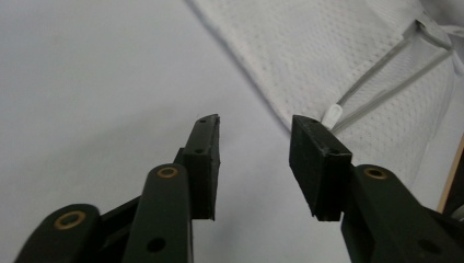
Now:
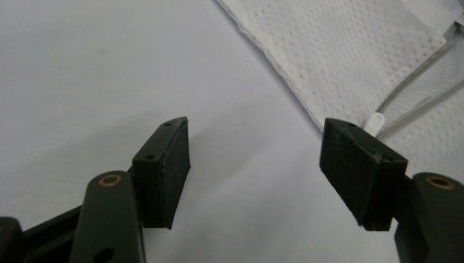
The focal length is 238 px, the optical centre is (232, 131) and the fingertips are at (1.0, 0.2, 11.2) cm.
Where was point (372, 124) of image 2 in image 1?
[331, 115]
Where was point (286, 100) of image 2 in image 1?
[248, 91]
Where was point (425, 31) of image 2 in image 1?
[384, 27]
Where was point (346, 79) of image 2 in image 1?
[309, 72]
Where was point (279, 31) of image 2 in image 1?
[243, 23]
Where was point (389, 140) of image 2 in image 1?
[346, 131]
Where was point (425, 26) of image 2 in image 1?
[384, 23]
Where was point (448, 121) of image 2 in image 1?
[399, 112]
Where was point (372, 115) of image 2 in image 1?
[331, 107]
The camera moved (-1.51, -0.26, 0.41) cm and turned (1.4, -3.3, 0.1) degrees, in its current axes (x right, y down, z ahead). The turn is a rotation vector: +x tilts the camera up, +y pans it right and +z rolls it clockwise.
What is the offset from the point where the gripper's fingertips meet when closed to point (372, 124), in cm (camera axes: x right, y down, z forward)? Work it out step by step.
In image 1: (331, 115)
Lens distortion: small
Corrected for the turn = (331, 115) rotated by (-1.4, 3.3, -0.1) degrees = (347, 120)
Shift in x = 347 − 372 = -25 px
Pixels from centre = 347 − 232 = 115 px
Depth = (focal length × move right − pixels from centre × move ahead) / shift = (238 × (-1.51) − 115 × 0.41) / (-25) = (-359.38 − 47.15) / (-25) = -406.53 / (-25) = 16.3 cm
Right of the camera = (x − centre x) × depth / focal length = (372 − 232) × 16.3 / 238 = 9.6 cm
Down from the camera = (y − centre y) × depth / focal length = (124 − 131) × 16.3 / 238 = -0.5 cm
Offset = (right, down, depth) − fingertips = (9.6, -0.5, 16.3) − (1.0, 0.2, 11.2) = (8.6, -0.7, 5.1) cm
Between the fingers? no
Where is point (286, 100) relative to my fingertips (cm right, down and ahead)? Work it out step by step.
In image 1: (248, 91)
Lens distortion: small
Corrected for the turn = (248, 91) rotated by (-1.4, 3.3, -0.1) degrees = (262, 97)
Shift in x = 262 − 286 = -24 px
Pixels from centre = 262 − 232 = 30 px
Depth = (focal length × move right − pixels from centre × move ahead) / shift = (238 × (-1.51) − 30 × 0.41) / (-24) = (-359.38 − 12.3) / (-24) = -371.68 / (-24) = 15.5 cm
Right of the camera = (x − centre x) × depth / focal length = (286 − 232) × 15.5 / 238 = 3.5 cm
Down from the camera = (y − centre y) × depth / focal length = (100 − 131) × 15.5 / 238 = -2.0 cm
Offset = (right, down, depth) − fingertips = (3.5, -2.0, 15.5) − (1.0, 0.2, 11.2) = (2.5, -2.2, 4.3) cm
Between the fingers? no
